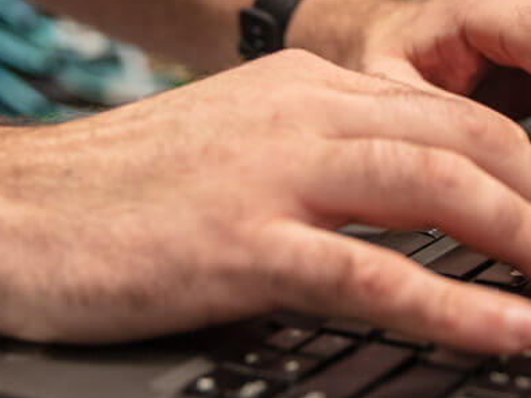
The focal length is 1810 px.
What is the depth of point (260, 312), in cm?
42.9
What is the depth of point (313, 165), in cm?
43.4
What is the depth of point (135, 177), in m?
0.44
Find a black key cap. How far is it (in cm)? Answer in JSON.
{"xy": [235, 387], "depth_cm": 40.4}
